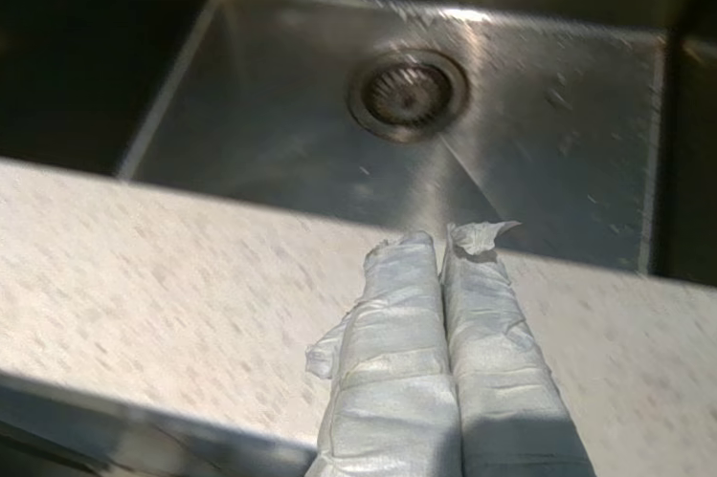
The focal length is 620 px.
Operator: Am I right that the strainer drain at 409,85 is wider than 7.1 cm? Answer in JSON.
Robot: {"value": true}
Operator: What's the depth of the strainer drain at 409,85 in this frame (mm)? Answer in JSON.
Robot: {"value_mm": 604}
